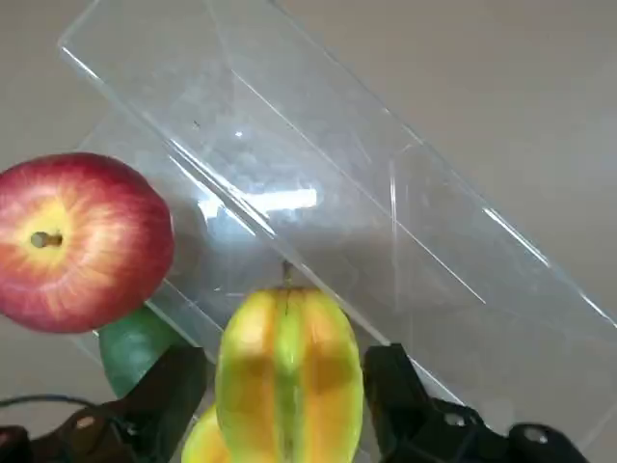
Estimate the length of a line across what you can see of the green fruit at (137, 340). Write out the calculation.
Actual span ≈ 4.5 cm
Edge pixels: (104, 368), (163, 320)
Span in the image = √((163 - 104)² + (368 - 320)²) = 76 px
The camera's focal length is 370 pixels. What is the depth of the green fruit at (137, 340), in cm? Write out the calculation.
Depth = focal length · actual span / span in the image = 370 · 4.5 / 76 = 21.9 cm
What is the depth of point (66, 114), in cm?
29.5
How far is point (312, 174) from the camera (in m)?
0.30
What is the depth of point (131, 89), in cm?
29.6
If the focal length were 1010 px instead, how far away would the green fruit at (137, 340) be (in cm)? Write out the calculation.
Depth = focal length · actual span / span in the image = 1010 · 4.5 / 76 = 59.8 cm
